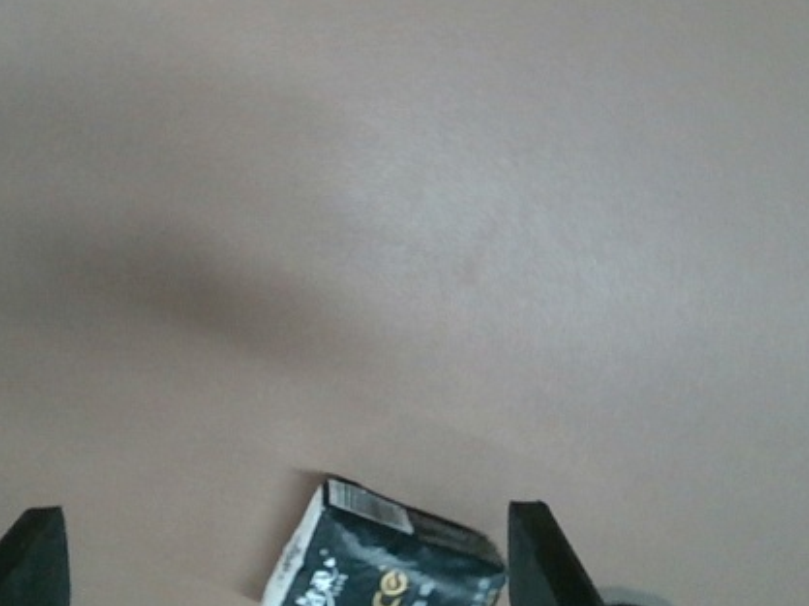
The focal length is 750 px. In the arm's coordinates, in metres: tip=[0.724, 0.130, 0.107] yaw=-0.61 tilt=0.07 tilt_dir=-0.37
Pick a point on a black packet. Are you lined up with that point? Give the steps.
Black packet: at (382, 585)
Where the gripper would land: (285, 383)
Gap right in the picture ≈ 0.031 m
Gap up in the picture ≈ -0.063 m
Picture right, in the arm's axes = (cos(yaw), sin(yaw)) = (cos(-0.61), sin(-0.61)) = (0.820, -0.573)
Picture up, in the arm's axes = (-sin(yaw), cos(yaw)) = (0.573, 0.820)
Move = gap right * picture right + gap up * picture up = 0.031 * (0.820, -0.573) + (-0.063) * (0.573, 0.820) = (-0.011, -0.069) m
Goal = tip + move = (0.724, 0.130) + (-0.011, -0.069) = (0.713, 0.061) m
Distance to move = sqrt((-0.011)^2 + (-0.069)^2) = 0.070 m
Lined up (within 0.02 m)? 0.070 >= 0.02, so no
